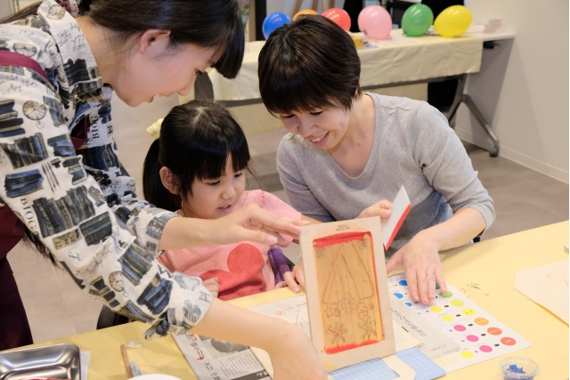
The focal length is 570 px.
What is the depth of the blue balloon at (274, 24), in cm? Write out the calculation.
Opposite edges: (263, 35), (289, 17)
Actual size: about 19.6 cm
Size in pixels = sqrt((289 - 263)^2 + (35 - 17)^2) = 32 px
Distance = focal length * actual size / size in pixels = 570 * 19.6 / 32 = 349.1 cm
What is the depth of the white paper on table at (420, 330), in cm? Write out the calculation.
Opposite edges: (390, 298), (458, 350)
Actual size: about 17.1 cm
Size in pixels = sqrt((458 - 390)^2 + (350 - 298)^2) = 86 px
Distance = focal length * actual size / size in pixels = 570 * 17.1 / 86 = 113.3 cm
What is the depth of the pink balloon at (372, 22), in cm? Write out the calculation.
Opposite edges: (375, 5), (375, 39)
Actual size: about 22.5 cm
Size in pixels = 39 - 5 = 34 px
Distance = focal length * actual size / size in pixels = 570 * 22.5 / 34 = 377.2 cm
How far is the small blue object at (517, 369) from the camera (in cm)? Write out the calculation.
Opposite edges: (507, 369), (525, 371)
Actual size: about 3.1 cm
Size in pixels = sqrt((525 - 507)^2 + (371 - 369)^2) = 18 px
Distance = focal length * actual size / size in pixels = 570 * 3.1 / 18 = 98.2 cm
